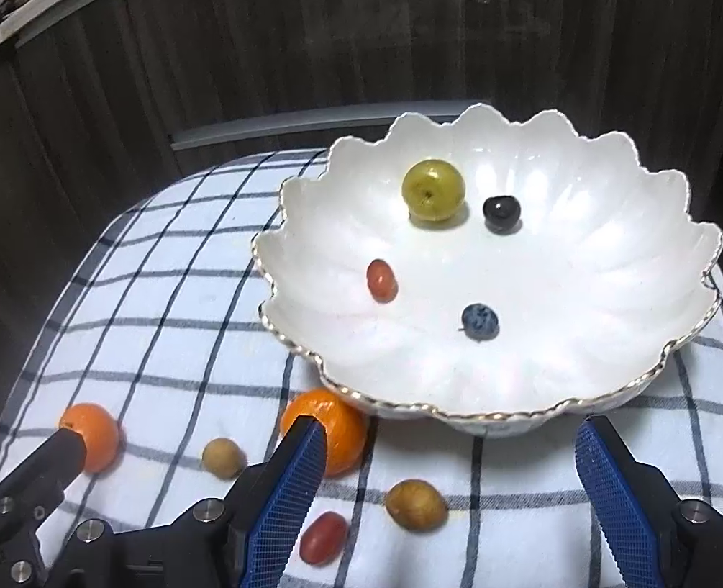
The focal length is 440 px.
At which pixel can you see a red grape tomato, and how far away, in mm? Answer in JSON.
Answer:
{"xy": [381, 279], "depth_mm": 290}

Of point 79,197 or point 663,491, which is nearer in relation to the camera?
point 663,491

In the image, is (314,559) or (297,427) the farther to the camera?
(314,559)

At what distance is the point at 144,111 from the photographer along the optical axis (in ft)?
2.37

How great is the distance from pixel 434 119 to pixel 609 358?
53.4 cm

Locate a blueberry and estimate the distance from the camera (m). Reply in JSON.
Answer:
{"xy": [480, 322], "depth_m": 0.251}

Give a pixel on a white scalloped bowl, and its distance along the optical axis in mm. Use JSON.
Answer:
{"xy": [590, 382], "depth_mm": 209}

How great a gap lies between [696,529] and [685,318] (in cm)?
16.8

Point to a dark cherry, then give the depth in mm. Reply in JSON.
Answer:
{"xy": [501, 213], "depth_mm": 309}

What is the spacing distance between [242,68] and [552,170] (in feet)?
1.80

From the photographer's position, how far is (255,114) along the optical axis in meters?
0.71

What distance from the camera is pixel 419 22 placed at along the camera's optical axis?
0.55 m

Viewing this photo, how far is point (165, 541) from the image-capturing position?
68 millimetres

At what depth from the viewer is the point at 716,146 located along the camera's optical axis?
534 millimetres

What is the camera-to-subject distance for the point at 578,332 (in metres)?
0.25

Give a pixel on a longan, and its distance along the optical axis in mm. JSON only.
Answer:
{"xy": [222, 458], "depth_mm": 227}

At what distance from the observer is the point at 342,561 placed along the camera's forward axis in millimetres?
191

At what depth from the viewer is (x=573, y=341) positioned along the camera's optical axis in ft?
0.80

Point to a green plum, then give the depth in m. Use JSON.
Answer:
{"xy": [433, 189], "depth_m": 0.315}

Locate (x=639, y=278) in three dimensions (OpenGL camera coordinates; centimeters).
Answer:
(18.0, 1.1, -25.0)

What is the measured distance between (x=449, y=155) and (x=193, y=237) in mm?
246

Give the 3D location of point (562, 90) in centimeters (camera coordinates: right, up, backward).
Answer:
(29.2, 31.5, -57.5)
